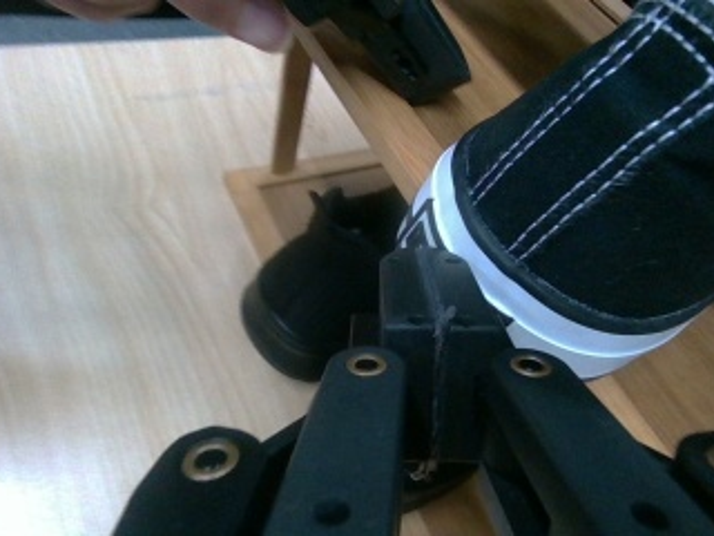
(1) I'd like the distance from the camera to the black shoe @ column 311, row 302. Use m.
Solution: around 0.257m
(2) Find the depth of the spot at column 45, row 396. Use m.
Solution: around 0.274m
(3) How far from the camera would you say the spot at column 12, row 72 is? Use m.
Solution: around 0.400m
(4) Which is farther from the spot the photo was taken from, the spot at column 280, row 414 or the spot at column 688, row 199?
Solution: the spot at column 280, row 414
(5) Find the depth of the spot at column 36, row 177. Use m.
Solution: around 0.351m
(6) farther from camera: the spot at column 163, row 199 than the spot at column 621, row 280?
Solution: yes
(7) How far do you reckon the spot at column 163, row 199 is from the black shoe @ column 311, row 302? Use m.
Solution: around 0.176m
